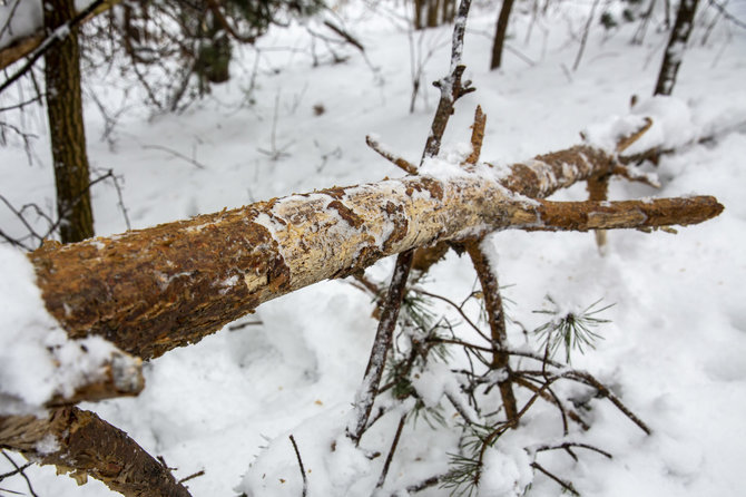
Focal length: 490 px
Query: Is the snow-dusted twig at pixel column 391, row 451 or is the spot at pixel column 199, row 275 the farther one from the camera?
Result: the snow-dusted twig at pixel column 391, row 451
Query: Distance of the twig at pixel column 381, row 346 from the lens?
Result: approx. 74.5 centimeters
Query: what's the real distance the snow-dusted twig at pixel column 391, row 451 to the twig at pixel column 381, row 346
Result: approx. 15.2 centimeters
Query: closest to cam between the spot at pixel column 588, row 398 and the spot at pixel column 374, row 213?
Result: the spot at pixel column 374, row 213
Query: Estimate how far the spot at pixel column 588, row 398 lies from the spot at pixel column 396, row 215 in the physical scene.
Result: approx. 52.7 centimeters
